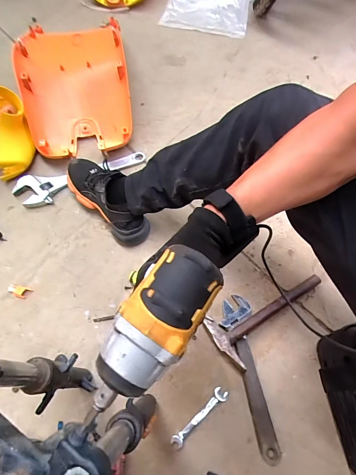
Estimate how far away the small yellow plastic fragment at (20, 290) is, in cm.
64.9
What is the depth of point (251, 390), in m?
0.56
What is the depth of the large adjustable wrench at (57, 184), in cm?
79.0
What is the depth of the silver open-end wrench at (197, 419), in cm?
53.8
